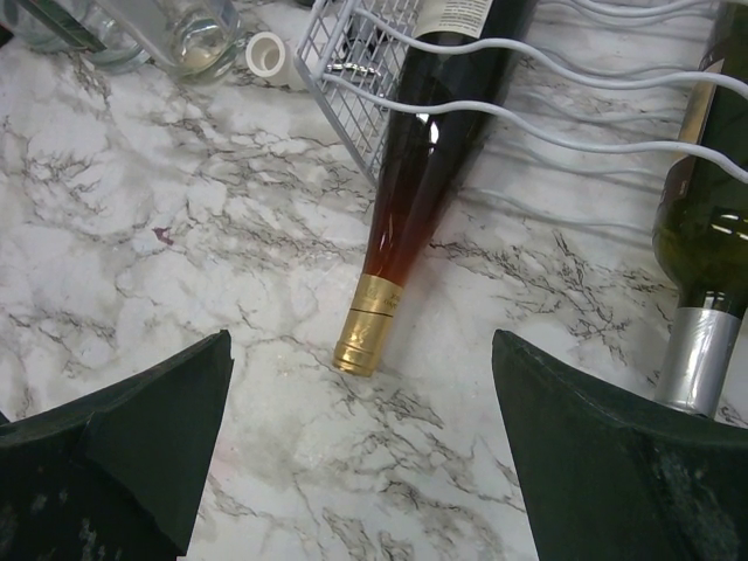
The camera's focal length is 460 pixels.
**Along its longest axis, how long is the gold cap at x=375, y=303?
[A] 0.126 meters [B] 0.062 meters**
B

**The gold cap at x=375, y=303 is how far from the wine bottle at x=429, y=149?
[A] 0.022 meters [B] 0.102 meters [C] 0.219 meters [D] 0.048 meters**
B

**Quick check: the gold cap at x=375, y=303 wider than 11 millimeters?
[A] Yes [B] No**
A

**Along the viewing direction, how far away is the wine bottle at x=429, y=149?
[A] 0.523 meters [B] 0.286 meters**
B

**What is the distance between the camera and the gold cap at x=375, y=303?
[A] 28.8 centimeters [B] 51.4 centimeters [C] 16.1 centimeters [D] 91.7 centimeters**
A

